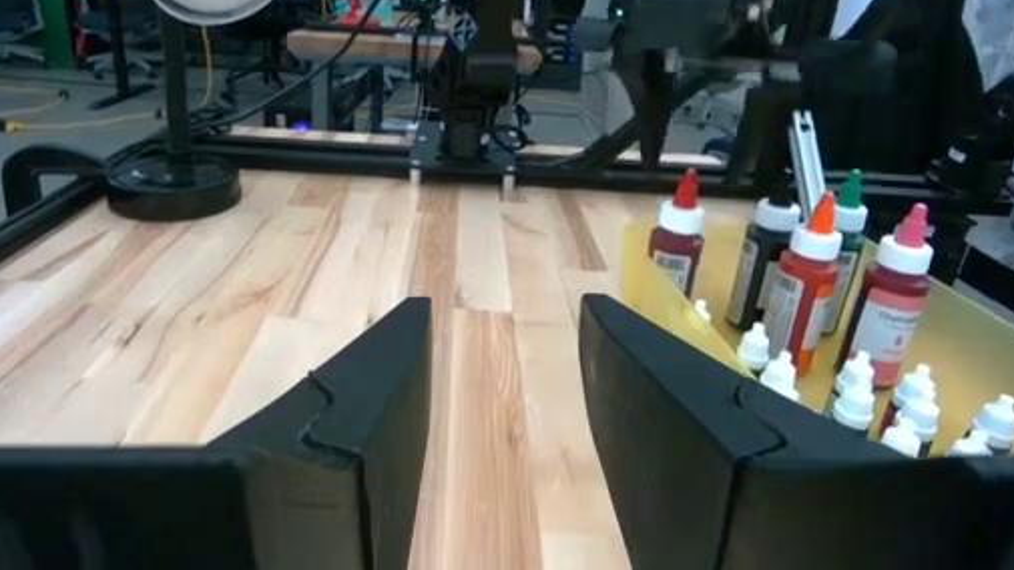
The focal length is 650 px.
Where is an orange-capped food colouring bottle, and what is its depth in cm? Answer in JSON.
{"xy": [802, 290], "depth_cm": 41.0}
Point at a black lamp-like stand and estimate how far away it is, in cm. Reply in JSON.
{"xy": [177, 185], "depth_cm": 61.1}
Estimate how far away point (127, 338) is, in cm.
41.9
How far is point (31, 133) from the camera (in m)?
3.181
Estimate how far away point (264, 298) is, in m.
0.482
